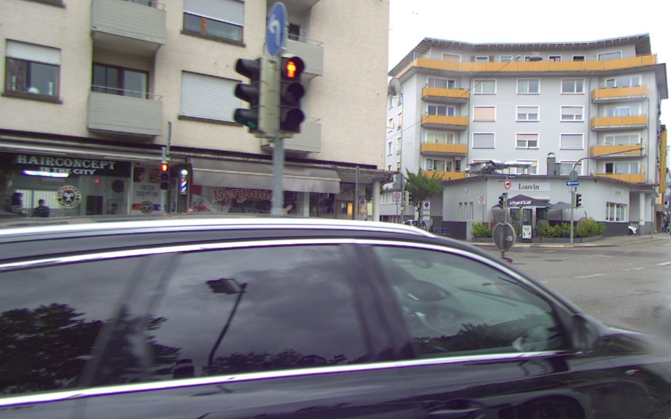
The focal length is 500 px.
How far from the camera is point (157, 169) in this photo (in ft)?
51.8

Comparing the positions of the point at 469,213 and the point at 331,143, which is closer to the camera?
the point at 331,143

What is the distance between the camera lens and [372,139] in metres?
21.7

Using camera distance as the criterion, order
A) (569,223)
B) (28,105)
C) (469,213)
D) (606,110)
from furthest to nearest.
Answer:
(606,110) → (469,213) → (569,223) → (28,105)

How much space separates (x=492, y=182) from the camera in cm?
3616

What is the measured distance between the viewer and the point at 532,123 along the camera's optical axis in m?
50.8

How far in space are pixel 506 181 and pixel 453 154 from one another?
20322 millimetres

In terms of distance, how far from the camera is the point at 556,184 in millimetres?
34969

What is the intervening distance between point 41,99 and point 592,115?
48.0 meters

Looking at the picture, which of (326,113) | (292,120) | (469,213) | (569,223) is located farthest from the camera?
(469,213)

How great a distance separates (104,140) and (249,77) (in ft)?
40.3

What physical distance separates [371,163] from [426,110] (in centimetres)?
3070

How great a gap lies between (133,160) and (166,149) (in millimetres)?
2169

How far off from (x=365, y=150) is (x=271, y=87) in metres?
15.8

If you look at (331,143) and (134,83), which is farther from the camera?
(331,143)

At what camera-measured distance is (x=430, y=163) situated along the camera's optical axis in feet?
171

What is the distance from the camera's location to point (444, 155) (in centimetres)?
5233

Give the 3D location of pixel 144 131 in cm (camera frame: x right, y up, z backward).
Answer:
(-633, 248, -1712)

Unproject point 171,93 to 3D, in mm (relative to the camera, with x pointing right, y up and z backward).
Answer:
(-5583, 3853, -17572)

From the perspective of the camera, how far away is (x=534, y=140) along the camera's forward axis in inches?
2000

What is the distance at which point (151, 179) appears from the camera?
759 inches

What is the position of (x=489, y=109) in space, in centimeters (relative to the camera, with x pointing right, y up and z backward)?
(1646, 1024, -5177)

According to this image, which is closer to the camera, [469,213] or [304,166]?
[304,166]
